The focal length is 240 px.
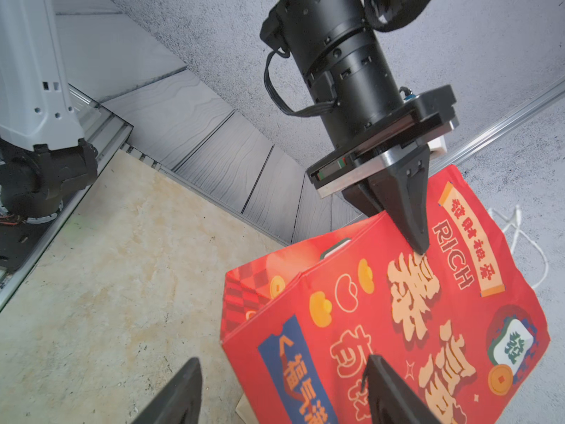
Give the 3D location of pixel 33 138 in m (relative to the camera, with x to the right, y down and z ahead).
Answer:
(-0.274, -0.075, 0.272)

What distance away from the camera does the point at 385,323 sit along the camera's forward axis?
14.0 cm

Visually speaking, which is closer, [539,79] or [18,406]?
[18,406]

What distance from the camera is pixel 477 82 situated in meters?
0.554

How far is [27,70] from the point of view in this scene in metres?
0.248

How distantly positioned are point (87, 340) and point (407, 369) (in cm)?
41.6

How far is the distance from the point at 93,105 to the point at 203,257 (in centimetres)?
40.2

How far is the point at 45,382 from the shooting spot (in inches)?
11.38

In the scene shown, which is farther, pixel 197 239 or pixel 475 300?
pixel 197 239

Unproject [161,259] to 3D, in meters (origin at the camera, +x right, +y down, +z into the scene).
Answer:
(-0.241, 0.090, 0.477)

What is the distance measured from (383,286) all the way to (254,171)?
1.921 feet

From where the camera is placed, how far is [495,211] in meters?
0.564

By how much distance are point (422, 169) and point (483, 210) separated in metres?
0.105

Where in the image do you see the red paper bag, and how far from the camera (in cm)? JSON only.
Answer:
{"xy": [410, 331], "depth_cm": 15.2}

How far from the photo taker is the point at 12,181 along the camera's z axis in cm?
29.9

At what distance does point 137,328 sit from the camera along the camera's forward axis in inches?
15.18

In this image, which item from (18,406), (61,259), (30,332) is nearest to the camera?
(18,406)

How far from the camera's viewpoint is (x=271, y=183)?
28.50 inches
